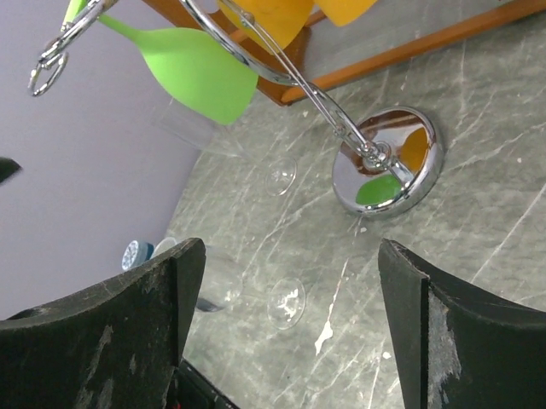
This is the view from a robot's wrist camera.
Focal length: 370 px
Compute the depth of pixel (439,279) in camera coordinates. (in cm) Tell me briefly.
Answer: The depth of pixel (439,279) is 9.4 cm.
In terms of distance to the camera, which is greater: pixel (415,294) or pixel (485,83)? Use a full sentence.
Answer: Checking pixel (415,294) against pixel (485,83), the farther from the camera turns out to be pixel (485,83).
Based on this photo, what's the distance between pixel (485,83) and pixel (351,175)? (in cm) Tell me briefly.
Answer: Straight-line distance, pixel (485,83) to pixel (351,175): 17.9 cm.
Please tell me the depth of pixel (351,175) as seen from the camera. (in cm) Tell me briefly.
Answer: The photo places pixel (351,175) at a depth of 44.8 cm.
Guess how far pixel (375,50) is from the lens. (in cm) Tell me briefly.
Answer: Pixel (375,50) appears at a camera distance of 53.2 cm.
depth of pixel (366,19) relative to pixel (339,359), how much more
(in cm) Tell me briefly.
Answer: Relative to pixel (339,359), pixel (366,19) is further back by 19.0 cm.
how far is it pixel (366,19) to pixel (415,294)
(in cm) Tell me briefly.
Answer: Pixel (366,19) and pixel (415,294) sit about 59.1 cm from each other.
